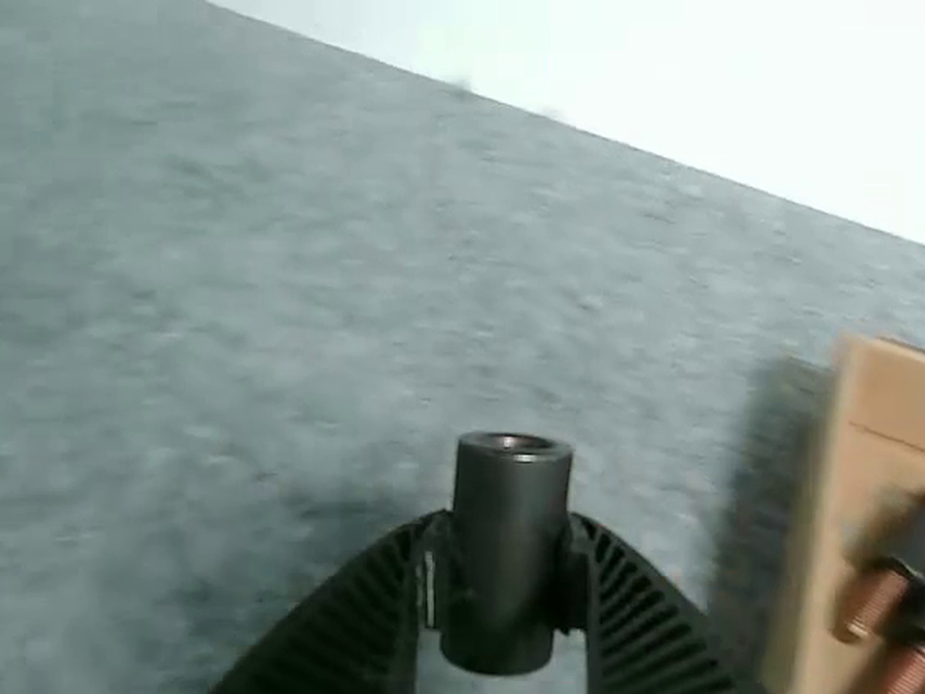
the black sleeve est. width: 0.018 metres
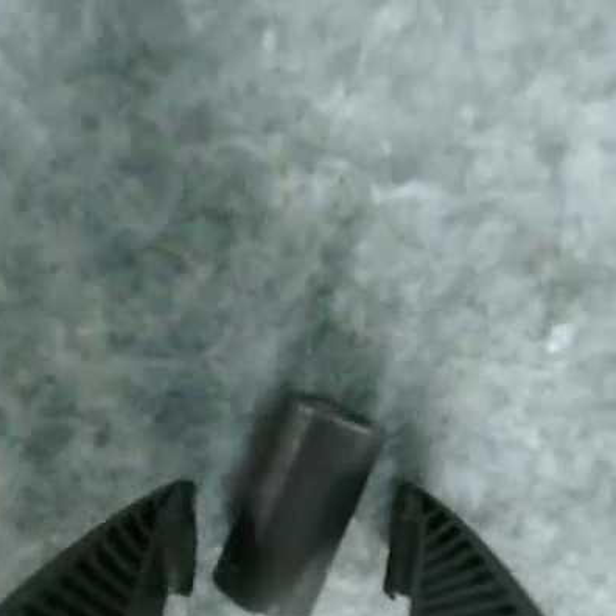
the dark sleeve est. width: 0.021 metres
